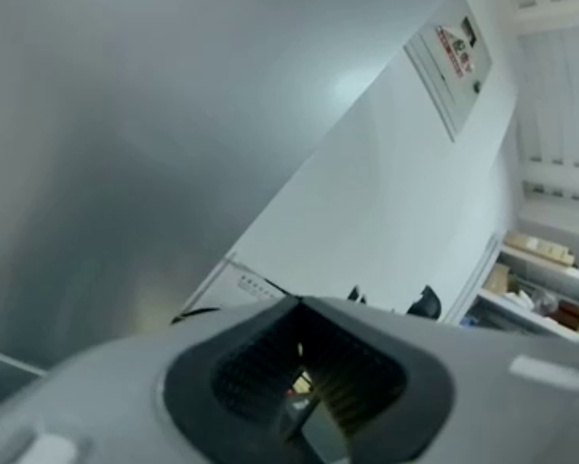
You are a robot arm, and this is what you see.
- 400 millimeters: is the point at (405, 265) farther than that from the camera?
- Yes
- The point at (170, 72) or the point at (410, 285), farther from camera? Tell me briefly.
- The point at (410, 285) is farther.
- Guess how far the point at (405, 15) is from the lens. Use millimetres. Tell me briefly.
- That's 182 millimeters.
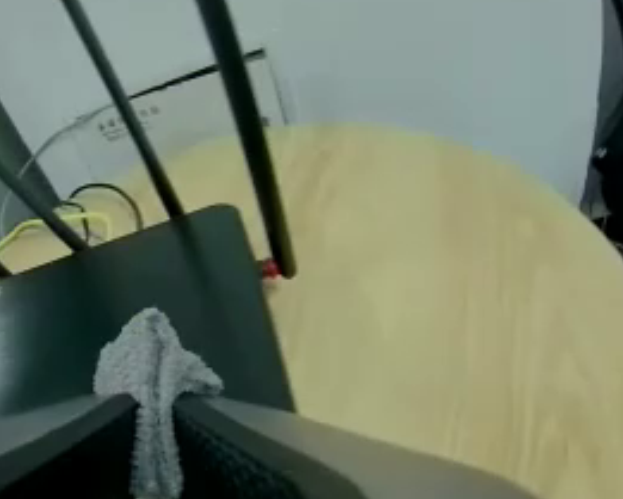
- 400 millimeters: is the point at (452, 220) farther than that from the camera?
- No
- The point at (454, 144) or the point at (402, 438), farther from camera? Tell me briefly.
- The point at (454, 144) is farther.
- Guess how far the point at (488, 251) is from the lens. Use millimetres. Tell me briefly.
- That's 209 millimeters.
